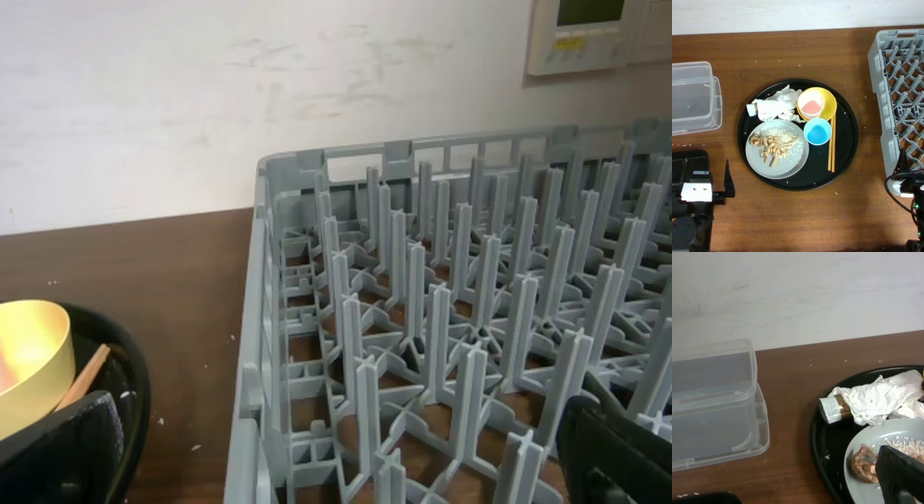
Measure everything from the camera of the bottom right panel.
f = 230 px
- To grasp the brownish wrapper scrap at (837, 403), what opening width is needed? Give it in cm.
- Looks like 3.7 centimetres.
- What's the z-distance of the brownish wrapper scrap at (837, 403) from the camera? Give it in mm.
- Roughly 332 millimetres from the viewpoint.
